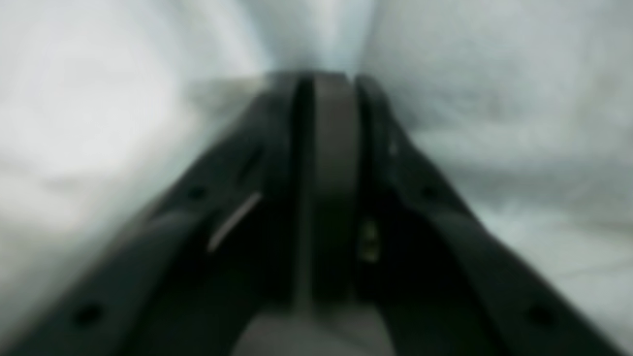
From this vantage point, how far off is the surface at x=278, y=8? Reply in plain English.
Approximately 10.8cm.
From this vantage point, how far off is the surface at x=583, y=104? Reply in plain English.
Approximately 12.1cm.
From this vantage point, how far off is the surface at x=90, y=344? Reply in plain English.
Approximately 5.8cm.
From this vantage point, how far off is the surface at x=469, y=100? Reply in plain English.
Approximately 11.8cm.
